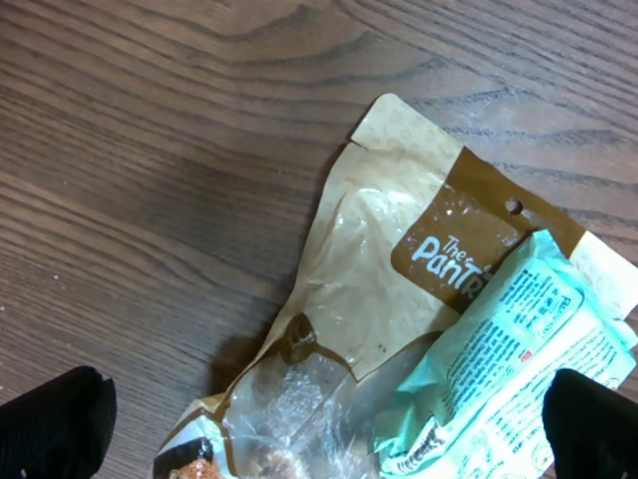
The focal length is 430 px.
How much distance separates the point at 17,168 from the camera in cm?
20.8

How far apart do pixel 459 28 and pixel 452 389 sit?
0.491 feet

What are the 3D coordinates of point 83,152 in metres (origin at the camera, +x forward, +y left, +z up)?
(0.205, 0.113, 0.042)

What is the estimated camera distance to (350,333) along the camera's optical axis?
18.3cm

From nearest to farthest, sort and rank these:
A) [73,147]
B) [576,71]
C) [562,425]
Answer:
[562,425] < [576,71] < [73,147]

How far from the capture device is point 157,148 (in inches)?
7.95

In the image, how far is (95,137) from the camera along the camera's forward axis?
0.665 feet

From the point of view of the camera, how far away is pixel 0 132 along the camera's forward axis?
205 millimetres

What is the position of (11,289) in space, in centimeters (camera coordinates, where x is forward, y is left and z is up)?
(22.4, 16.3, -2.6)

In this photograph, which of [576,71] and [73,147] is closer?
[576,71]

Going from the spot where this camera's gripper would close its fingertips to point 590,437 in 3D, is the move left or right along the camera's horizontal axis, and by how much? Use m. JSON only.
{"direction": "right", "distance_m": 0.052}

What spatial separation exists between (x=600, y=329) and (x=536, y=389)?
3.6 centimetres

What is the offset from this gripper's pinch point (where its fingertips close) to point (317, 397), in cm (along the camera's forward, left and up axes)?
(9.1, -0.1, -3.4)

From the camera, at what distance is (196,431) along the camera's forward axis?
203mm

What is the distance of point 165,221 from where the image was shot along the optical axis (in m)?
0.21

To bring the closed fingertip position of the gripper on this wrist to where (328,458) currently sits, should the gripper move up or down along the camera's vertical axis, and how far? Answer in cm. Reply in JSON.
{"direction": "down", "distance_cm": 6.5}

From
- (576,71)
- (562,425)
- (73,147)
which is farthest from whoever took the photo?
(73,147)

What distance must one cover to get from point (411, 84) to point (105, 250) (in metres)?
0.17

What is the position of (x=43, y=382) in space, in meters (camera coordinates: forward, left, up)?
(0.236, 0.154, -0.080)

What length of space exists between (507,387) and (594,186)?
0.10 meters

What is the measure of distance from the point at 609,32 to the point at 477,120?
62mm

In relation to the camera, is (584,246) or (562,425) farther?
(584,246)

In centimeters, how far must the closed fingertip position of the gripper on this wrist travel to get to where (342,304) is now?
8.8

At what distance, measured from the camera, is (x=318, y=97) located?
0.630ft

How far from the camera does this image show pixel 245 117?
0.20 meters

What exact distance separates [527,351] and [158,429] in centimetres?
19.4
